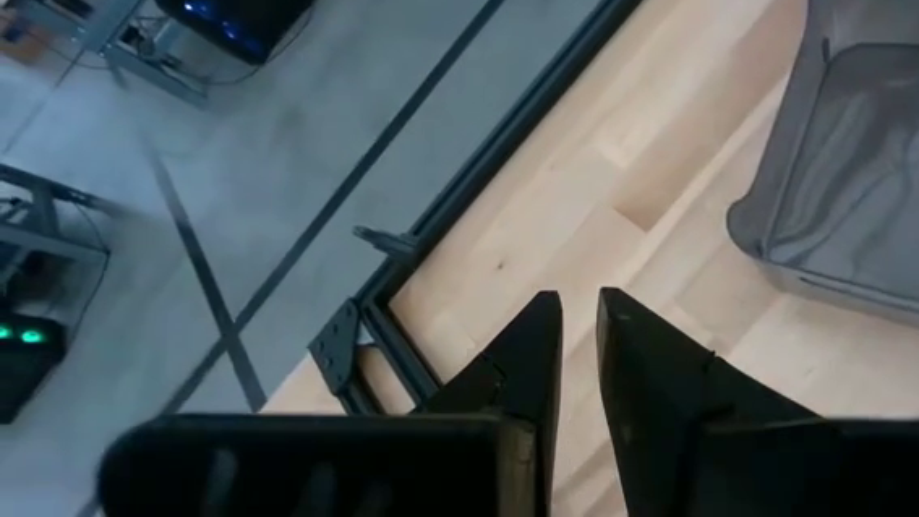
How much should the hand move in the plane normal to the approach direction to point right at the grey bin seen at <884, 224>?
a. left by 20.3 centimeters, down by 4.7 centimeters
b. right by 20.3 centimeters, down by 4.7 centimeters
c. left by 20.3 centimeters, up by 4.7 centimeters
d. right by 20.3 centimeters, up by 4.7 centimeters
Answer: b. right by 20.3 centimeters, down by 4.7 centimeters
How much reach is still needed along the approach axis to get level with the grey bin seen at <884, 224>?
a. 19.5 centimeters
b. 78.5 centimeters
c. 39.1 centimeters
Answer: a. 19.5 centimeters
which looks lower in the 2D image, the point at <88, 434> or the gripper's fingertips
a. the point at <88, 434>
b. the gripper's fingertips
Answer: a. the point at <88, 434>
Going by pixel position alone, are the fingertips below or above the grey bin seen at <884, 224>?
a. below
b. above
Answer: a. below
